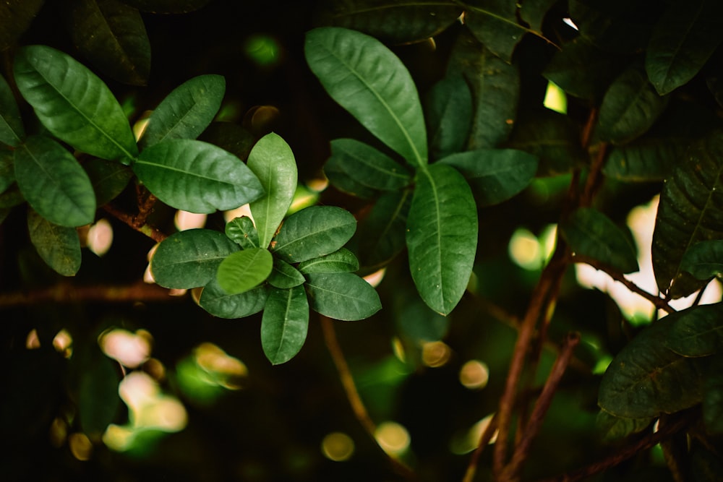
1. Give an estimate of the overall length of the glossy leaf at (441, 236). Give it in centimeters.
8.3 cm
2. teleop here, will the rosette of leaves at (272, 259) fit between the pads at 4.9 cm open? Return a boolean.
false
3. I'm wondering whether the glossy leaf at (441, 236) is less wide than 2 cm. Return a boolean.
false
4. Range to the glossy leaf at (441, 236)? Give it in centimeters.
39.5 cm
